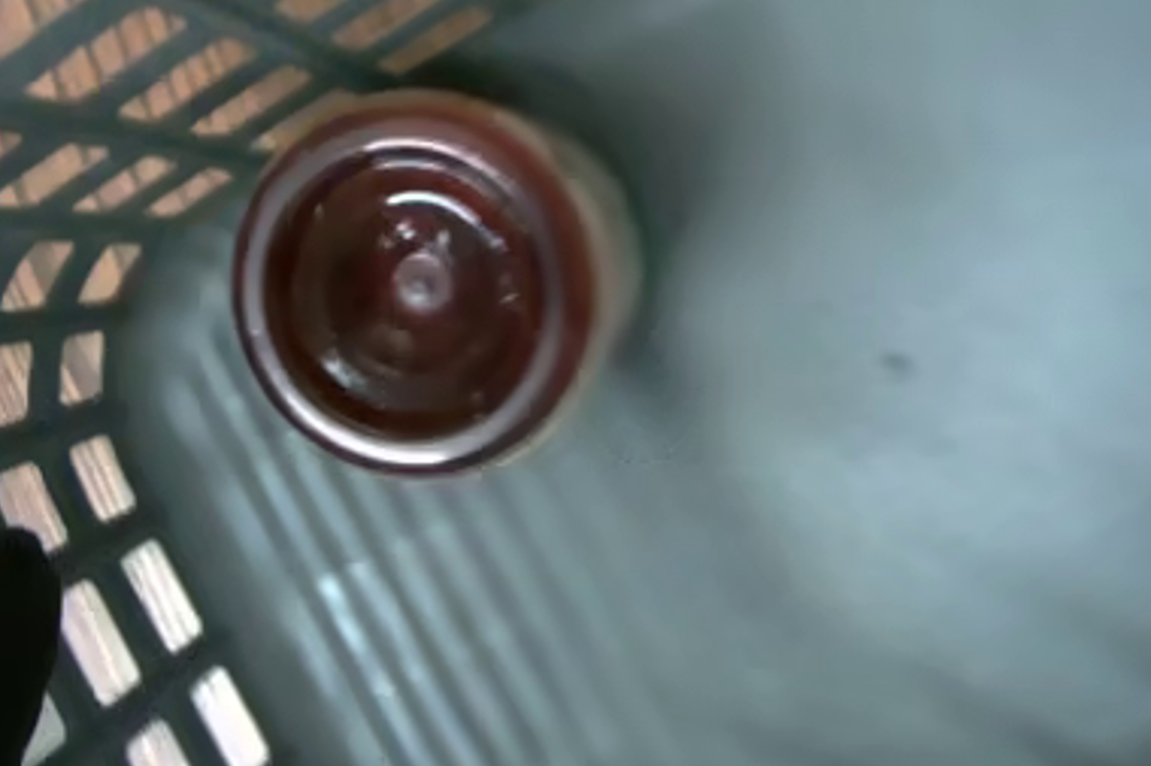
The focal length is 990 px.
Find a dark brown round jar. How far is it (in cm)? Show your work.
Position in the image: (380, 249)
Opposite edges: (252, 198), (594, 368)
Size in the image = sqrt((594 - 252)^2 + (368 - 198)^2) = 382 px
Real size ≈ 6.6 cm
Depth = focal length * real size / size in the image = 990 * 6.6 / 382 = 17.1 cm
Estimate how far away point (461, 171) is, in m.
0.166
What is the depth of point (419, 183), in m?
0.170
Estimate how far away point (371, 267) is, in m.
0.176
